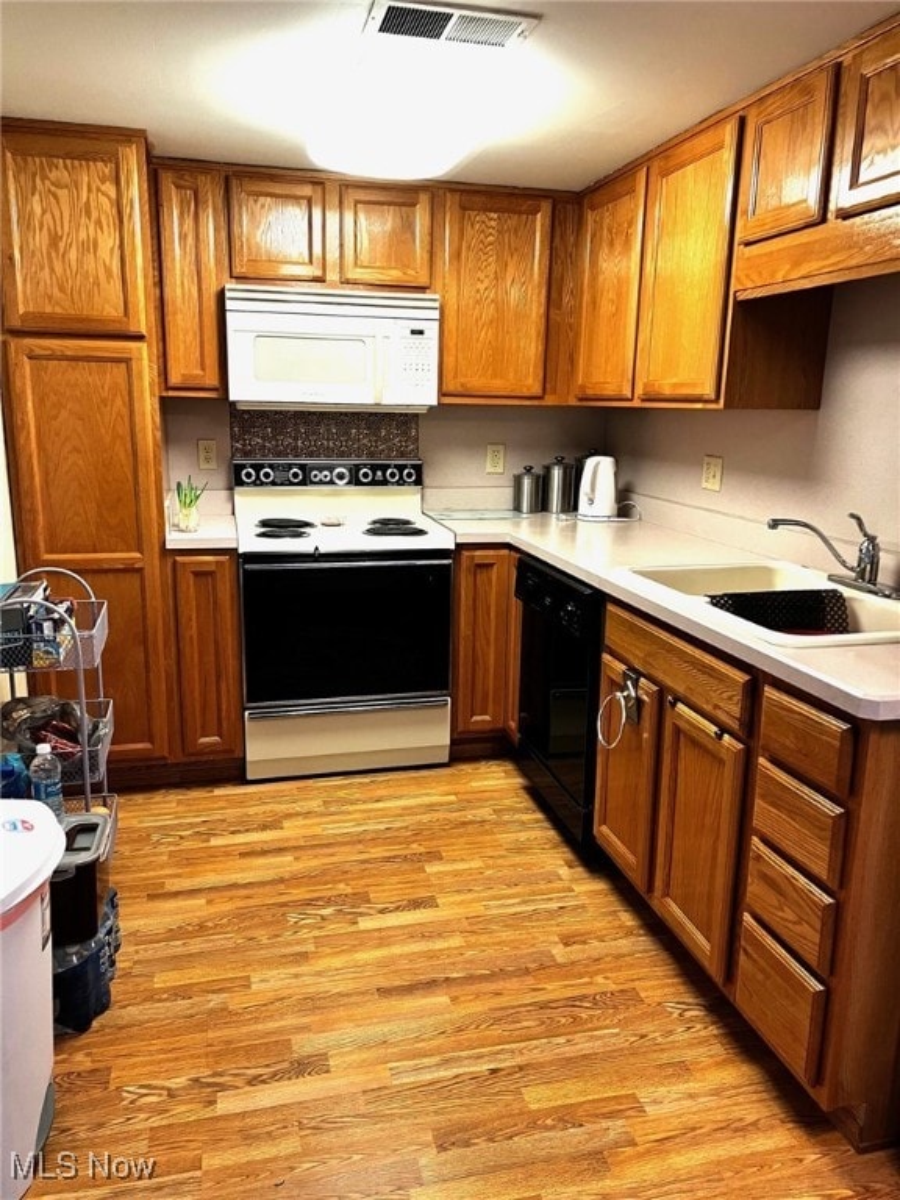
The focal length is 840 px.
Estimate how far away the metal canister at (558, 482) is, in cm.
347.9
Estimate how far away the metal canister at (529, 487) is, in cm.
347.1
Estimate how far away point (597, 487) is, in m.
3.275
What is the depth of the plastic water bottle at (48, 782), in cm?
185.2
